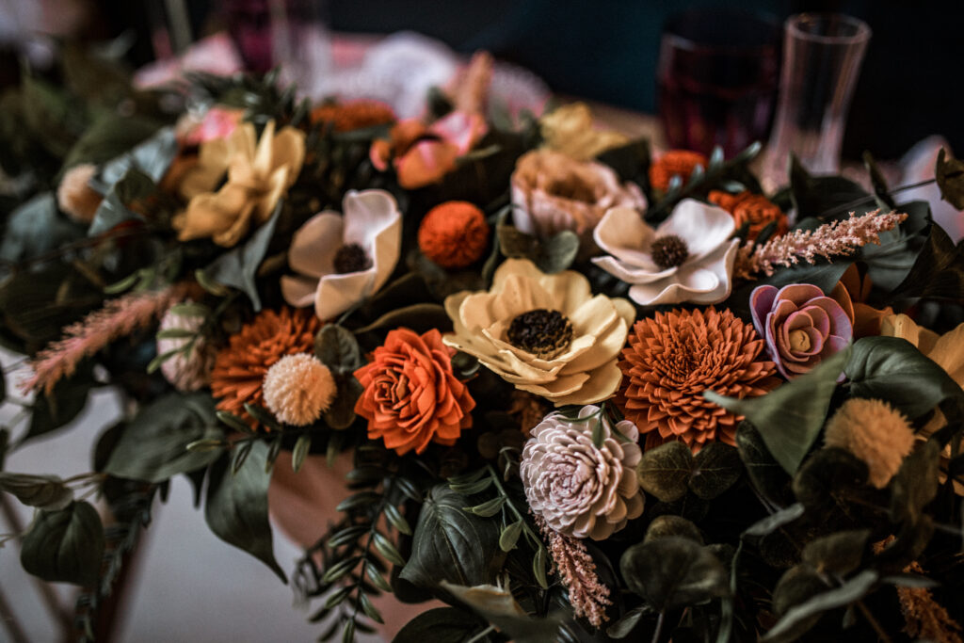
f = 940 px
Going straight from the yellow magnolia flower at 543,332 to the pink astilbe spray at 101,333 covers 29 centimeters.
To grasp the pink astilbe spray at 101,333, the gripper must open about 2 centimeters.
Of the yellow magnolia flower at 543,332 and the pink astilbe spray at 101,333, the shallower in depth is the yellow magnolia flower.
The real-world width of the orange dried flower at 689,372 is close to 8 centimeters.
Of the clear glass tumbler at 815,92 and the orange dried flower at 689,372, the camera is farther from the clear glass tumbler.
Edge to edge, the clear glass tumbler at 815,92 spans 5 centimeters.
